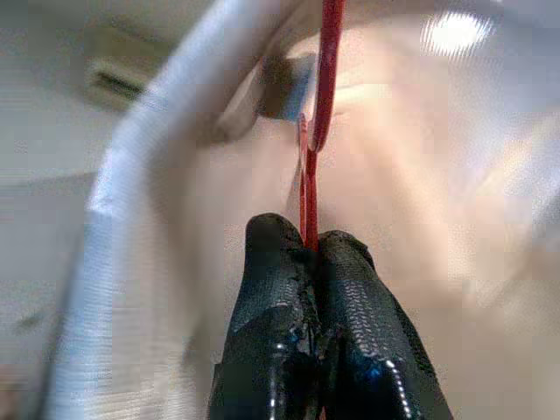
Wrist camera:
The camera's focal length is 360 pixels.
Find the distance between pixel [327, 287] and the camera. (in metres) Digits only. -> 0.07
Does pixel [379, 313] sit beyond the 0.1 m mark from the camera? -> Nope.
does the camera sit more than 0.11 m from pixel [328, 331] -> Nope.
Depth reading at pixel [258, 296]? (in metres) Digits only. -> 0.06
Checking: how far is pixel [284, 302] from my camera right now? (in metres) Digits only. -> 0.06
